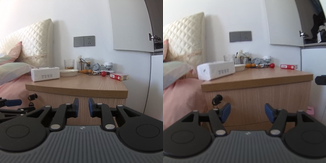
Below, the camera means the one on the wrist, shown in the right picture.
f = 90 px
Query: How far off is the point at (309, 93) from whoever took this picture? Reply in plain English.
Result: Seen from the camera, the point at (309, 93) lies at a depth of 31.2 centimetres.
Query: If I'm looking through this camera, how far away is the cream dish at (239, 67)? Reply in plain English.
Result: The distance between the camera and the cream dish at (239, 67) comes out to 46.6 centimetres.
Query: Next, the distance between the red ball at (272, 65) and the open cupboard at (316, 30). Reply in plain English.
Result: The 3D distance between the red ball at (272, 65) and the open cupboard at (316, 30) comes to 70.1 centimetres.
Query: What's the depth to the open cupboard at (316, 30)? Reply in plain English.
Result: The z-distance from the camera to the open cupboard at (316, 30) is 60.9 centimetres.
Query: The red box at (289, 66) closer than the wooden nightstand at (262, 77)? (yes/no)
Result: No.
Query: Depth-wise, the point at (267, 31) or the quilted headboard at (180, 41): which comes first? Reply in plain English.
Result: Looking at the point at (267, 31) and the quilted headboard at (180, 41), what sits nearer the lens is the quilted headboard at (180, 41).
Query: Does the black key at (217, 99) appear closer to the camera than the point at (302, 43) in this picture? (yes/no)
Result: Yes.
